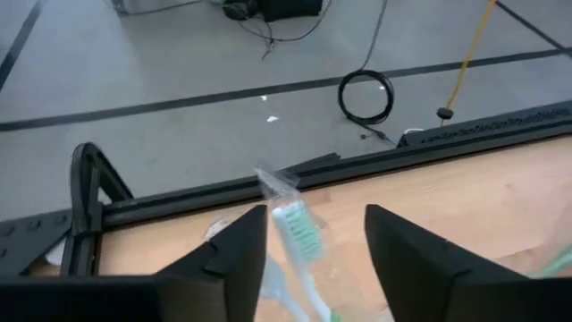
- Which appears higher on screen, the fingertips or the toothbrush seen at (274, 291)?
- the fingertips
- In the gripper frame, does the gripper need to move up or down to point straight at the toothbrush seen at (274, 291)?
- down
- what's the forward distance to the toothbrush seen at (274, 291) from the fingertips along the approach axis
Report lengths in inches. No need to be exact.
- 4 inches
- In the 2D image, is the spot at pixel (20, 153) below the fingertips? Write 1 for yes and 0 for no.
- 0
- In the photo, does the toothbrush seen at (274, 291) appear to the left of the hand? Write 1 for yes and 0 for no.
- 1
